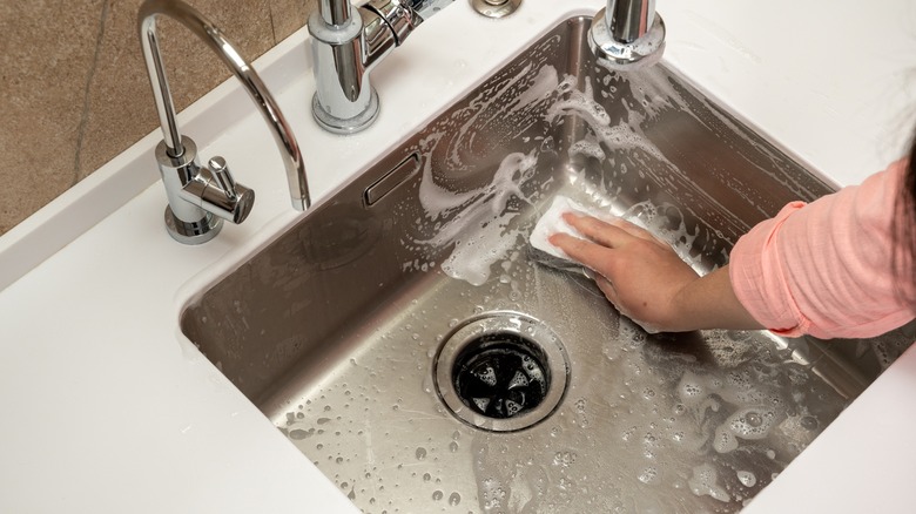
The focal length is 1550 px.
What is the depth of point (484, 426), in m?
1.32
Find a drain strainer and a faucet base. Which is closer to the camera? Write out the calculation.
Drain strainer: pixel (502, 371), depth: about 138.4 cm
Faucet base: pixel (626, 49), depth: about 113.2 cm
Comparison: 113.2 < 138.4
Answer: faucet base
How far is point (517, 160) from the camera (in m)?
1.41
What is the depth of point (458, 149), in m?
1.34
